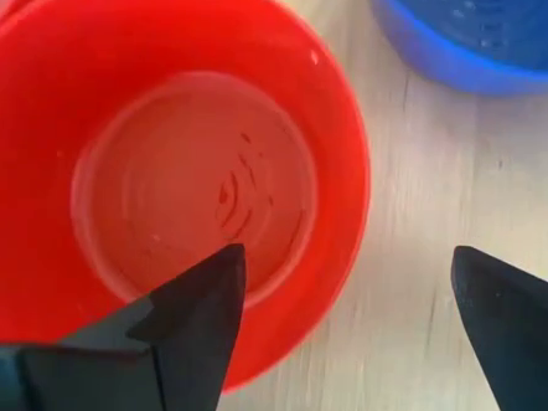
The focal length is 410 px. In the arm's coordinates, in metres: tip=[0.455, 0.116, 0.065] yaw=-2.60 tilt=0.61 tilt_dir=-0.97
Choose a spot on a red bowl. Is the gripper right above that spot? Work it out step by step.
Red bowl: at (150, 137)
Going straight down, the gripper lands at: (348, 287)
Offset right in the picture ≈ -0.089 m
Offset up in the picture ≈ 0.067 m
Picture right, in the arm's axes = (cos(yaw), sin(yaw)) = (cos(-2.60), sin(-2.60)) = (-0.857, -0.516)
Picture up, in the arm's axes = (-sin(yaw), cos(yaw)) = (0.516, -0.857)
Move = offset right × picture right + offset up × picture up = -0.089 × (-0.857, -0.516) + 0.067 × (0.516, -0.857) = (0.111, -0.011) m
New position = tip + move = (0.455, 0.116) + (0.111, -0.011) = (0.566, 0.105) m
Length of the move = √(0.111² + (-0.011)²) = 0.112 m
Lined up (within 0.02 m)? 0.112 ≥ 0.02, so no
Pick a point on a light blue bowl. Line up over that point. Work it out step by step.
Light blue bowl: at (497, 36)
Going straight down, the gripper lands at: (348, 287)
Offset right in the picture ≈ 0.071 m
Offset up in the picture ≈ 0.114 m
Picture right, in the arm's axes = (cos(yaw), sin(yaw)) = (cos(-2.60), sin(-2.60)) = (-0.857, -0.516)
Picture up, in the arm's axes = (-sin(yaw), cos(yaw)) = (0.516, -0.857)
Move = offset right × picture right + offset up × picture up = 0.071 × (-0.857, -0.516) + 0.114 × (0.516, -0.857) = (-0.002, -0.134) m
New position = tip + move = (0.455, 0.116) + (-0.002, -0.134) = (0.453, -0.018) m
Length of the move = √((-0.002)² + (-0.134)²) = 0.134 m
Lined up before moving (within 0.02 m)? 0.134 ≥ 0.02, so no
